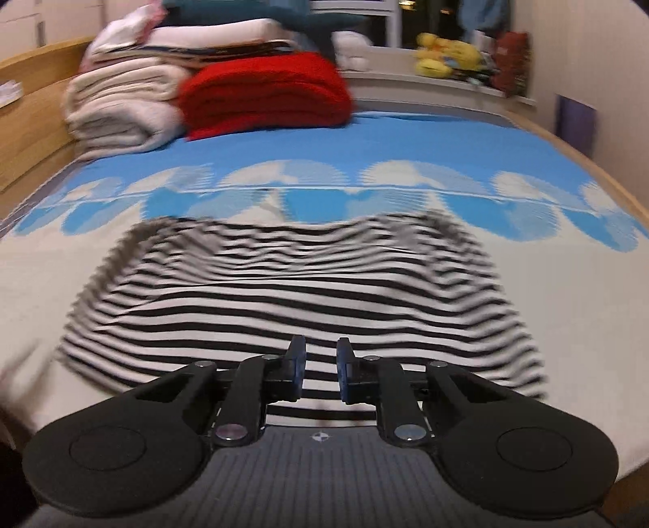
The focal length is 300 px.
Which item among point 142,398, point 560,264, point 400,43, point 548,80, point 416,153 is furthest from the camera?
point 400,43

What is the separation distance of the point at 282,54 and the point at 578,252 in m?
0.994

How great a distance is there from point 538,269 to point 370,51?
1.239 meters

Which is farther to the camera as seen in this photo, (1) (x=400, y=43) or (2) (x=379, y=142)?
(1) (x=400, y=43)

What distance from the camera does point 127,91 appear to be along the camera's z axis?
29.05 inches

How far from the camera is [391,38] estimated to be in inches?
60.58

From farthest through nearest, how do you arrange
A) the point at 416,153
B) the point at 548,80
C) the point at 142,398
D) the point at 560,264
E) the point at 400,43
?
the point at 400,43
the point at 548,80
the point at 416,153
the point at 560,264
the point at 142,398

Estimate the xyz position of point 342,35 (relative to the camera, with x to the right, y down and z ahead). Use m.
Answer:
(0.084, -1.012, 0.991)

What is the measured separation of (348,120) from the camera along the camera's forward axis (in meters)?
0.810

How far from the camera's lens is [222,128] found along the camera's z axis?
0.817 m

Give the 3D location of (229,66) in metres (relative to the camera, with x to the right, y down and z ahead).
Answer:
(-0.288, -0.632, 0.732)

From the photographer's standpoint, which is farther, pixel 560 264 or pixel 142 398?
pixel 560 264

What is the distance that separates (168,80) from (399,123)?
77.3 centimetres

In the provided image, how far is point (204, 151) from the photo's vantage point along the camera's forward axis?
2.330 feet

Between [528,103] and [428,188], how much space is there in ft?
3.743

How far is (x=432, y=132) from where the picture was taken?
0.765m

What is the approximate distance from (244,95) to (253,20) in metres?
0.333

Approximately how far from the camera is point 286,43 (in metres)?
0.792

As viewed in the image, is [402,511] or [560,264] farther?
[560,264]

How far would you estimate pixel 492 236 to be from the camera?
398 mm

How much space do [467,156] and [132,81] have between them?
1.096 m

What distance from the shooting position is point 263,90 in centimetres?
73.5

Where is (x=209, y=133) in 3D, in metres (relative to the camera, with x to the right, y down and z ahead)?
(-0.356, -0.434, 0.822)
